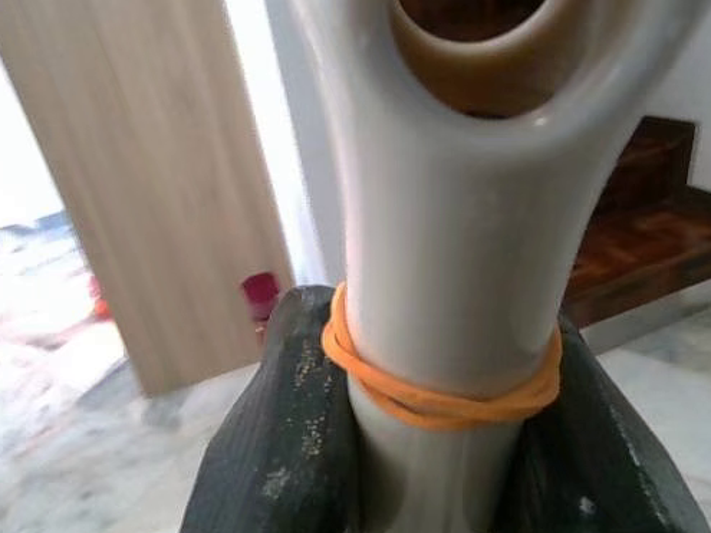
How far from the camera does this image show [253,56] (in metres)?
1.04

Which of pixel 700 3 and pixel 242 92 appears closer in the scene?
pixel 700 3

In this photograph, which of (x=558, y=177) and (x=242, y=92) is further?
(x=242, y=92)

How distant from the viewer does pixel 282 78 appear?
2.989ft

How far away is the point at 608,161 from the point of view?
63 millimetres

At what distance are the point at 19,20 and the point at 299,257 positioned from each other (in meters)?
0.67

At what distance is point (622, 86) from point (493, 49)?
0.62 inches

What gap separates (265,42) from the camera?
933mm

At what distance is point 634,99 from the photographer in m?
0.06

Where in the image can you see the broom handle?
(443, 290)

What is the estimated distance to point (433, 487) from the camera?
6.4cm

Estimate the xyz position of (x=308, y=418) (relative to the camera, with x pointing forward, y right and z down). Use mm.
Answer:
(63, -5, 16)

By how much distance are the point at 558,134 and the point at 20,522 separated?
1.39 m

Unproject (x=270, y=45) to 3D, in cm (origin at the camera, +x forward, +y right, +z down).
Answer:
(90.6, -12.9, -33.9)

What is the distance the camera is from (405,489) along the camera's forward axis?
0.07 m

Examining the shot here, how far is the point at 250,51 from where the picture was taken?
104.2cm

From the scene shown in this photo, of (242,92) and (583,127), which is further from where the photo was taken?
(242,92)
